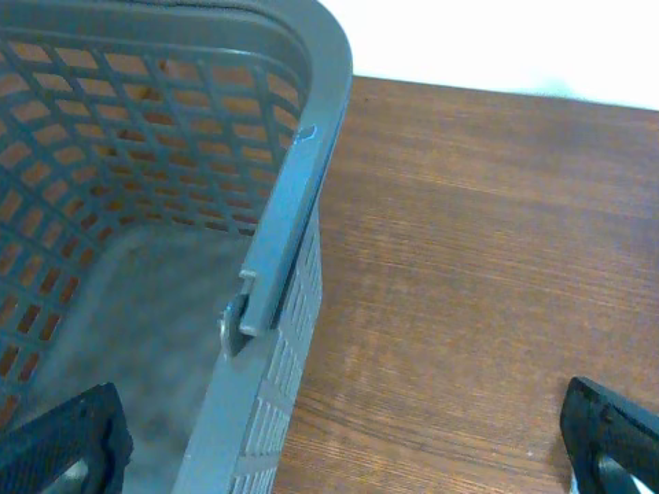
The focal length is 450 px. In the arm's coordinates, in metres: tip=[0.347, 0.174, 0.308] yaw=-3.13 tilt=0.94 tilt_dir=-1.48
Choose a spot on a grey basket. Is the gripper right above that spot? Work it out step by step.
Grey basket: pixel (111, 117)
Going straight down, the gripper lands at: (381, 460)
Offset right in the image ≈ -0.196 m
Offset up in the image ≈ 0.231 m
Image right, in the arm's axes = (cos(yaw), sin(yaw)) = (cos(-3.13), sin(-3.13)) = (-1.000, -0.012)
Image up, in the arm's axes = (-sin(yaw), cos(yaw)) = (0.012, -1.000)
Move = offset right · image right + offset up · image up = -0.196 · (-1.000, -0.012) + 0.231 · (0.012, -1.000) = (0.199, -0.229) m
New position = tip + move = (0.347, 0.174) + (0.199, -0.229) = (0.546, -0.055) m
Distance to move = √(0.199² + (-0.229)²) = 0.303 m
Lined up (within 0.02 m)? 0.303 ≥ 0.02, so no
